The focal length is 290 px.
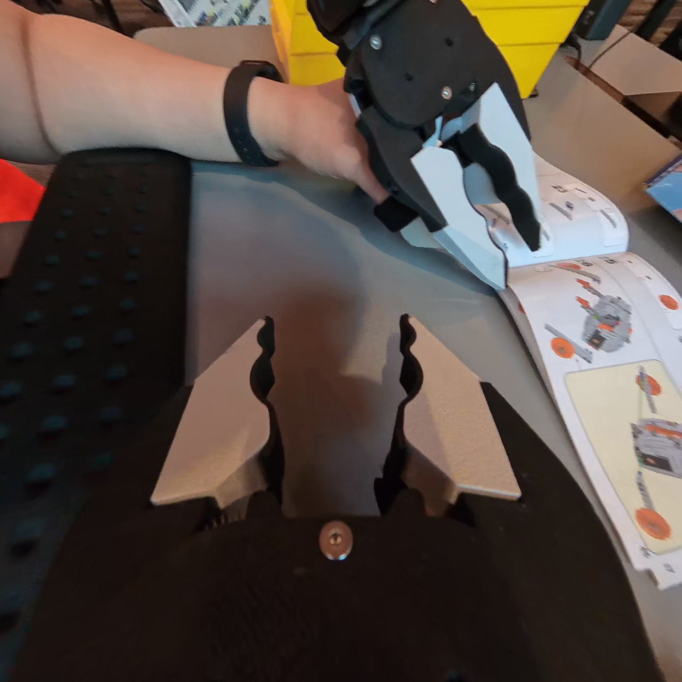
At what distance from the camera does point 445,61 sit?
0.482ft

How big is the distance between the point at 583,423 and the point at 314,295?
7.03 inches

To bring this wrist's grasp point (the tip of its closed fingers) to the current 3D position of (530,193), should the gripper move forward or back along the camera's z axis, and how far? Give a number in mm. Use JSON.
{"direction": "forward", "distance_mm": 23}

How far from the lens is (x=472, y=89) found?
16.0 cm

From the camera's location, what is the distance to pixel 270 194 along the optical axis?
0.811ft

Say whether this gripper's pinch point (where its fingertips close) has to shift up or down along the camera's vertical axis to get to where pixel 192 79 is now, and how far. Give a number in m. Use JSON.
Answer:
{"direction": "up", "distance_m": 0.173}

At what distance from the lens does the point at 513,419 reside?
78 millimetres

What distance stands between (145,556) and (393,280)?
191 mm

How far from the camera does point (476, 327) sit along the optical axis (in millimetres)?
192

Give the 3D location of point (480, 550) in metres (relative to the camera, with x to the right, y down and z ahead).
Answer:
(0.024, 0.036, 0.049)

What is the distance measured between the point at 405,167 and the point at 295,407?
0.144 meters

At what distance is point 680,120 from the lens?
1.097 feet

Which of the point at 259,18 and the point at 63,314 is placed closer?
the point at 63,314

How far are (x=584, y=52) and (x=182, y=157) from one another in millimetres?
585

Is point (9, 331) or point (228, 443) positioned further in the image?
point (9, 331)

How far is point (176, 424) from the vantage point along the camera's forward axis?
77 millimetres

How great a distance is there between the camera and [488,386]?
0.090m

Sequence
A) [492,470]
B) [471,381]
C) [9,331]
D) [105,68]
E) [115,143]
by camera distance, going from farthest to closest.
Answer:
[115,143] > [105,68] > [9,331] > [471,381] > [492,470]

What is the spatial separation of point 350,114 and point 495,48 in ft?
0.275

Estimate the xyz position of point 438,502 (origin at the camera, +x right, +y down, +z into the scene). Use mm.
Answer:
(23, 38, 66)

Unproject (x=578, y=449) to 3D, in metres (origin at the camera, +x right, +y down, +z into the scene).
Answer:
(0.129, 0.059, 0.156)

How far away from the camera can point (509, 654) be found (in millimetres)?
39

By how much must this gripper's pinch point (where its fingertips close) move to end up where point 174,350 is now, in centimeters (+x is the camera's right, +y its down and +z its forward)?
(-9.5, 1.9, 1.3)

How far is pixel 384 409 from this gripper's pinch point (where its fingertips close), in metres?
0.059

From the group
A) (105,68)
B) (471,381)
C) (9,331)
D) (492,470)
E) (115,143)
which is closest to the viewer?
(492,470)

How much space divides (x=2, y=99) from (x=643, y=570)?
47.4cm
